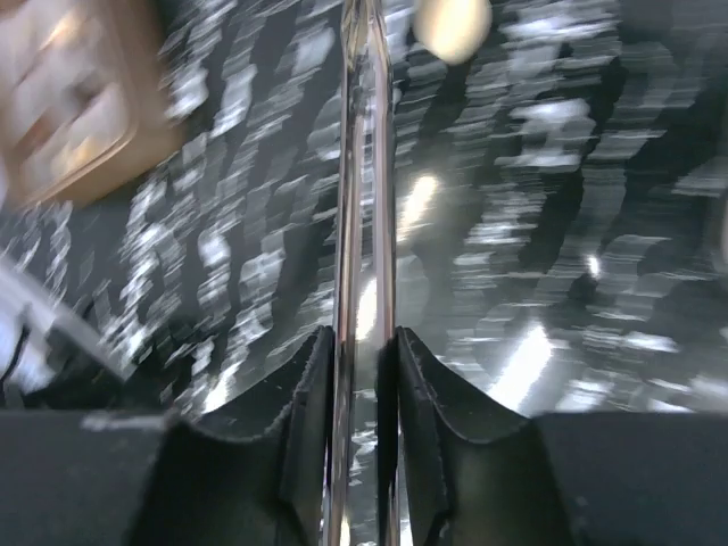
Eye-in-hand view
**Question:** How far into the scene is the spot at [34, 165], counting from the camera?
**Answer:** 0.448 m

**Question:** How far back from the lens is the spot at [477, 98]?
**Answer:** 0.292 m

**Question:** I need to know which of the spot at [275, 259] and the spot at [477, 138] is farther from the camera.
**Answer:** The spot at [275, 259]

**Question:** I'm trying to figure out if the spot at [279, 291] or the spot at [634, 94] is closer to the camera. Which?
**Answer:** The spot at [634, 94]

**Question:** distance camera the spot at [650, 267]
**Answer:** 0.265 m

**Question:** How far apart are the spot at [275, 259] and the spot at [650, 267] in real space, point to point?
**Answer:** 0.272 m

